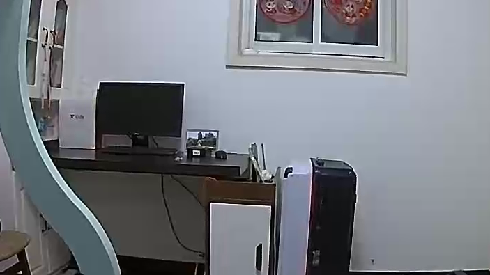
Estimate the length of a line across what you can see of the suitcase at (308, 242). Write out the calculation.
Real size ≈ 33.1 cm
Opposite edges: (277, 242), (351, 244)
Size in pixels = √((351 - 277)² + (244 - 242)²) = 74 px
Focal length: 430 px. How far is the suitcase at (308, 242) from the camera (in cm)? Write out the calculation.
Distance from the camera = focal length × real size / size in pixels = 430 × 33.1 / 74 = 192.3 cm
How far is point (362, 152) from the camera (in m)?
2.375
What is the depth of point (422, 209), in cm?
237.8
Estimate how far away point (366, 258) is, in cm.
241.9
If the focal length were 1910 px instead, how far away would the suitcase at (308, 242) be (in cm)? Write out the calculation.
Distance from the camera = focal length × real size / size in pixels = 1910 × 33.1 / 74 = 854.3 cm
